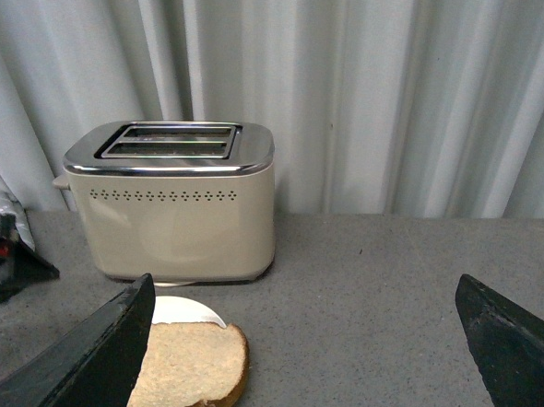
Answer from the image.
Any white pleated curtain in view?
yes

